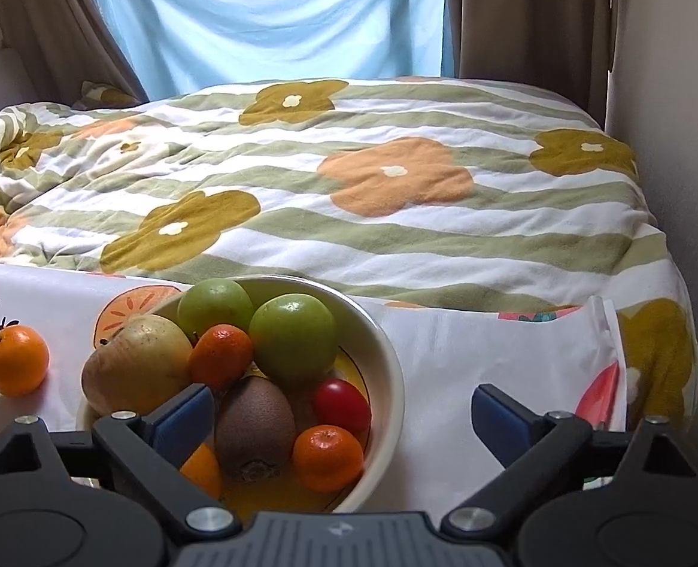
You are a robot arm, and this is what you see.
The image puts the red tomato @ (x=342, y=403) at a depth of 23.4 cm.
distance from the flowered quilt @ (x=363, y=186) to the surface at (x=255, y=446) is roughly 63.3 cm
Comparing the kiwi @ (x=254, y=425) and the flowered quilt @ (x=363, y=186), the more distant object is the flowered quilt.
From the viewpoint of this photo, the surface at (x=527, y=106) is 98.4 cm away.
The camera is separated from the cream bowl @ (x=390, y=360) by 24.9 cm.
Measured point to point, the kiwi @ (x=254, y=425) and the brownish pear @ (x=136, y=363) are 7.2 cm apart.
